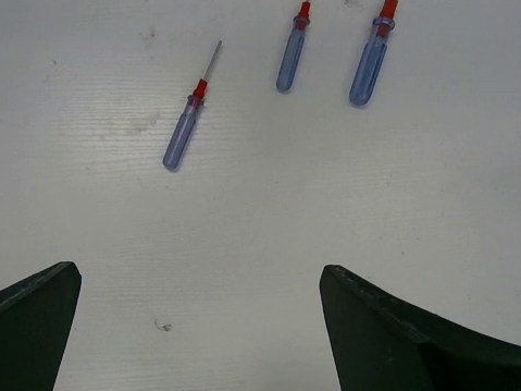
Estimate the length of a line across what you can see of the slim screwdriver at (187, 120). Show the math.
Physical span ~ 13.0 cm
Edges: (168, 167), (220, 40)
Span in pixels = sqrt((220 - 168)**2 + (167 - 40)**2) = 137 px
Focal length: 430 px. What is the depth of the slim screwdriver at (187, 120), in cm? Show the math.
Depth = focal length * physical span / span in pixels = 430 * 13.0 / 137 = 40.8 cm
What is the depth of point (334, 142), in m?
0.400
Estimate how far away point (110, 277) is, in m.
0.392
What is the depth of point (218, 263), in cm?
39.4
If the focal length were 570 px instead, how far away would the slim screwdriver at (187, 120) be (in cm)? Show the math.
Depth = focal length * physical span / span in pixels = 570 * 13.0 / 137 = 54.1 cm
